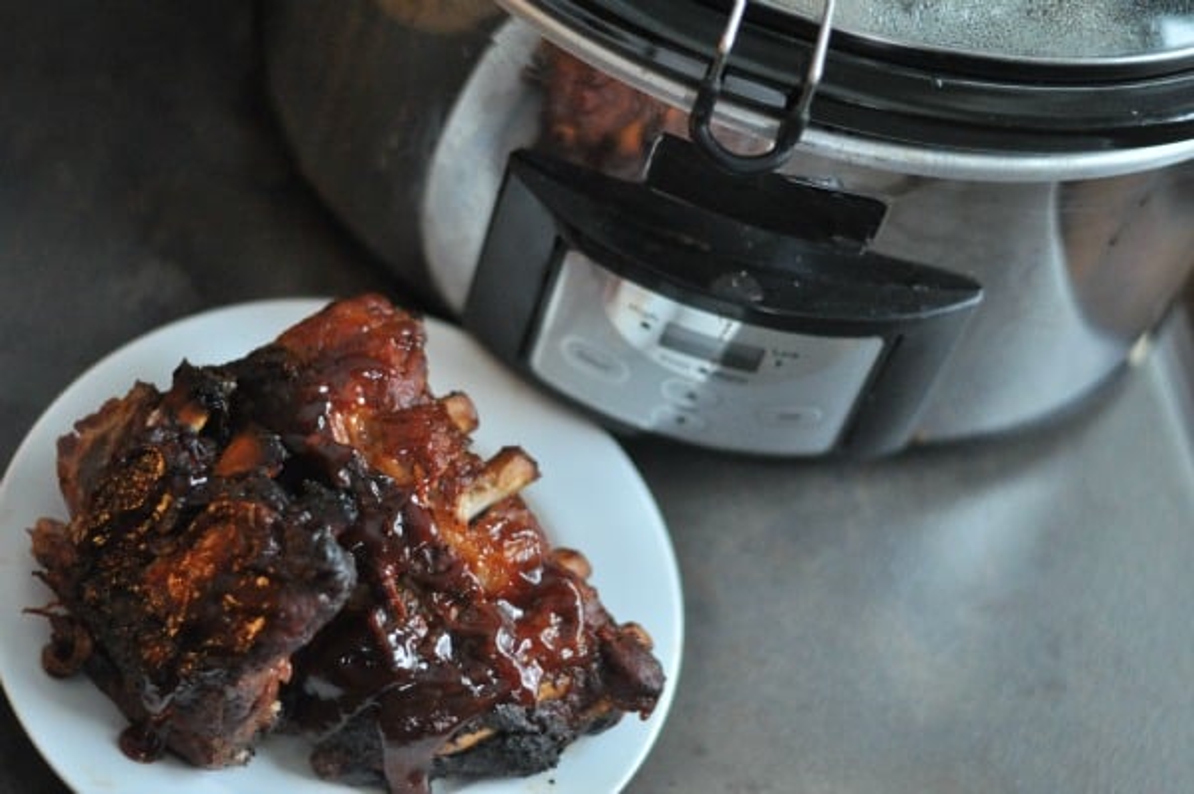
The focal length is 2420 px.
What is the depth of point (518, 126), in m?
0.84
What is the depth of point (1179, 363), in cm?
103.0
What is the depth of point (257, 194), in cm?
97.1
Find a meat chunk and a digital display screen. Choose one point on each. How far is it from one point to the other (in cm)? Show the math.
Meat chunk: pixel (188, 572), depth ≈ 75.9 cm
Digital display screen: pixel (711, 349), depth ≈ 86.5 cm
Difference across the image ≈ 18.4 cm
Depth difference = 86.5 - 75.9 = 10.6 cm
Straight-line distance = √(difference across the image² + depth difference²) = √(18.4² + 10.6²) = 21.2 cm
